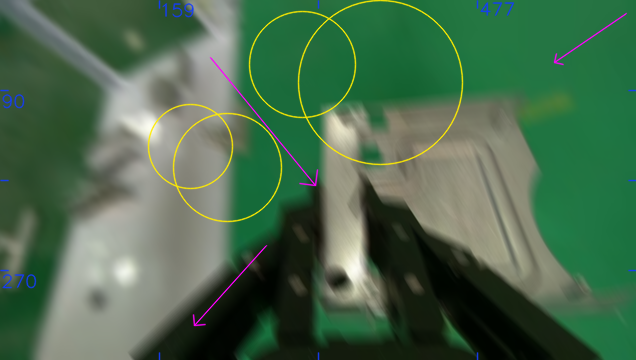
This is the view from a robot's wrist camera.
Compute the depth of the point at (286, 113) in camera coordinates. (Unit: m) 0.38 m
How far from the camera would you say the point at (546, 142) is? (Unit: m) 0.26 m
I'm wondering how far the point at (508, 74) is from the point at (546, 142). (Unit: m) 0.07 m
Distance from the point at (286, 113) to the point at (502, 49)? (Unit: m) 0.23 m
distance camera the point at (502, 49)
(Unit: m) 0.30 m
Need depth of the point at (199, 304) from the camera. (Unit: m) 0.09 m
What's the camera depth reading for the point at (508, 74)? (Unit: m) 0.29 m
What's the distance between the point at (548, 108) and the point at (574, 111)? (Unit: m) 0.02 m
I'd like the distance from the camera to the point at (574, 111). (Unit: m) 0.26 m
